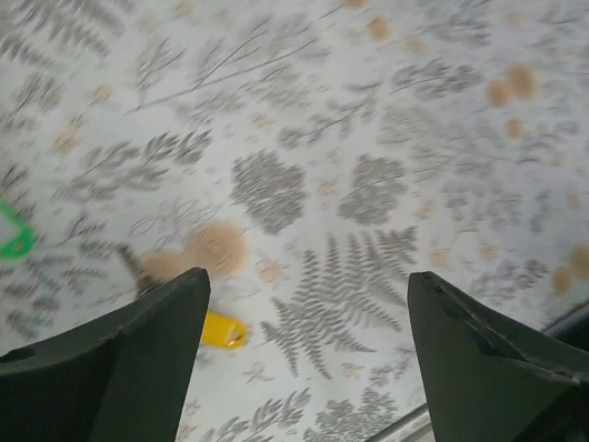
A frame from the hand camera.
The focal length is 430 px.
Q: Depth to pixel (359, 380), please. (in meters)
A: 0.337 meters
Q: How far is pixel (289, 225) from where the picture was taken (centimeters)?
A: 33.0 centimeters
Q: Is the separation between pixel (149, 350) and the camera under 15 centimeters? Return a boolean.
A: true
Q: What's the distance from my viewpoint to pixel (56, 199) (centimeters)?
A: 27.6 centimeters
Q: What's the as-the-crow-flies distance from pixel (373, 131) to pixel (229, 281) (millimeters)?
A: 174 millimeters
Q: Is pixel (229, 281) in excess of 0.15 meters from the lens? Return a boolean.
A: true
